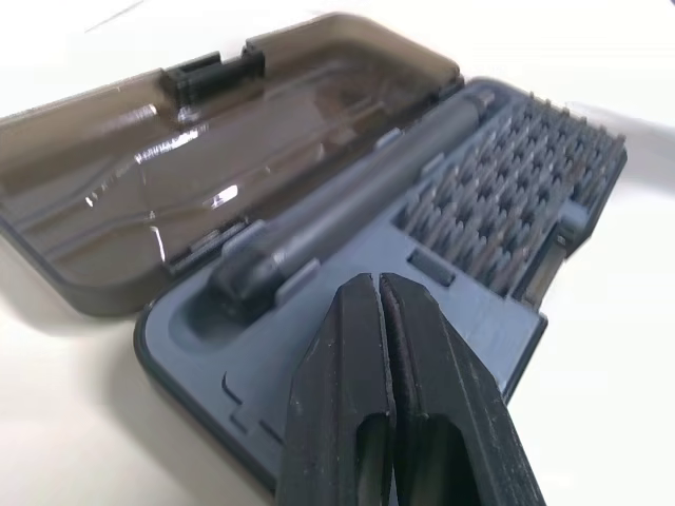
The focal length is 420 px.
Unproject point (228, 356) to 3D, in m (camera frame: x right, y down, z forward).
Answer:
(-0.025, 0.023, 0.093)

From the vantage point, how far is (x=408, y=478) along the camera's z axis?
0.061 m

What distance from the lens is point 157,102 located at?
0.167 meters

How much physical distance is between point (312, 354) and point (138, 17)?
9.23 inches

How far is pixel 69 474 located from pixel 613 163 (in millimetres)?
216

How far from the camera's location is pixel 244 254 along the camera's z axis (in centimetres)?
10.3

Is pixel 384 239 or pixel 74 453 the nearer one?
pixel 74 453

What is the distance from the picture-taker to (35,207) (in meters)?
0.124

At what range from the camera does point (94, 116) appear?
157 mm

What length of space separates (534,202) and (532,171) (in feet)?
0.064

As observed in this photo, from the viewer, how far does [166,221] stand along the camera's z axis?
129 mm

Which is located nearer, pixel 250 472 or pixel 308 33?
pixel 250 472

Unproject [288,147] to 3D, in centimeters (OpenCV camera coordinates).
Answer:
(-2.0, -4.4, 16.4)

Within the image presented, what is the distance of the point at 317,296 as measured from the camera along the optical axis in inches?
4.17

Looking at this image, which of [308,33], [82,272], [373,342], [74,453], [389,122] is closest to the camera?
[373,342]

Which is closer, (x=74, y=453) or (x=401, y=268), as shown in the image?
(x=74, y=453)

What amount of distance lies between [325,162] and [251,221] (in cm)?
4.5

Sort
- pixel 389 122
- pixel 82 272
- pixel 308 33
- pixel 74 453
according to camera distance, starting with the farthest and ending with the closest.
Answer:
pixel 308 33, pixel 389 122, pixel 82 272, pixel 74 453

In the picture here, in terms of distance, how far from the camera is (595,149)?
7.04 inches

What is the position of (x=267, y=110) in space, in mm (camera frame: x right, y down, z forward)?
(-31, -64, 178)

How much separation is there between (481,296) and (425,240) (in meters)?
0.023

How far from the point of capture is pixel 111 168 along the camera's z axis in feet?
0.460

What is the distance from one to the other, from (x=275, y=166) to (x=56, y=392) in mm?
99
